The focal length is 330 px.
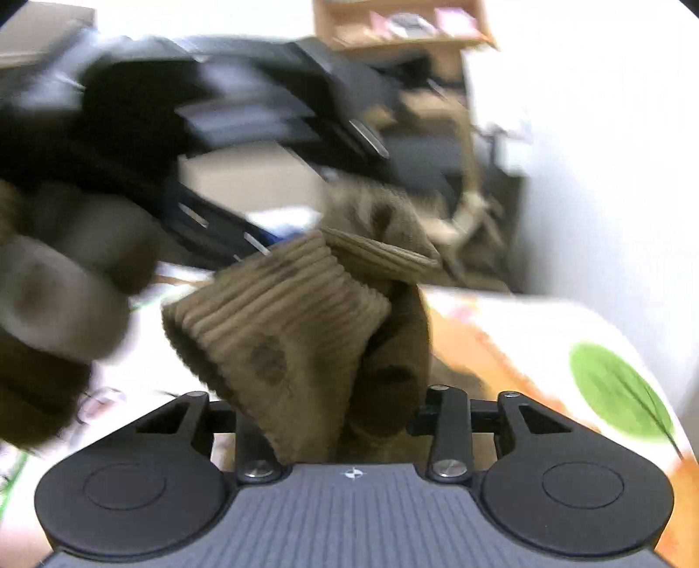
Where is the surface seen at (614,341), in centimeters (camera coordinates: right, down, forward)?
(30.5, 5.1, 29.2)

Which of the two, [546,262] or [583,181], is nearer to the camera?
[583,181]

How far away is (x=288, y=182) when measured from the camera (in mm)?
1400

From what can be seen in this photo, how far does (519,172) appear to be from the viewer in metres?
1.282

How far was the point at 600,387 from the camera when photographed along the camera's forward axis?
227 mm

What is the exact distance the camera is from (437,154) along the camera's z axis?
127.2cm

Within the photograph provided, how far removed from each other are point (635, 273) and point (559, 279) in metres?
0.518

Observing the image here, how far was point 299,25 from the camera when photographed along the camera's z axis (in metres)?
1.132

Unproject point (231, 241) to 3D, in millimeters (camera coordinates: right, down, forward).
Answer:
(-63, -29, 156)

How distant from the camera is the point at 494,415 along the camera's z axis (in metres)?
0.088

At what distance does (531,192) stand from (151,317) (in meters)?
1.493

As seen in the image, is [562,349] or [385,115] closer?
[562,349]

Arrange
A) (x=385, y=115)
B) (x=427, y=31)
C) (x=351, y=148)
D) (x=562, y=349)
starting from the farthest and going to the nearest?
(x=427, y=31), (x=385, y=115), (x=562, y=349), (x=351, y=148)

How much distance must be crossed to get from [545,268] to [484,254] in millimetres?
325

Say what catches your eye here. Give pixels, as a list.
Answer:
- bunched brown corduroy garment (302, 332)

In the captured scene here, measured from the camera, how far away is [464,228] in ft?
3.507

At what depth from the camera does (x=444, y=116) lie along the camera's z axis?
0.921 meters

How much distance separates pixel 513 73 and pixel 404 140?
682 mm
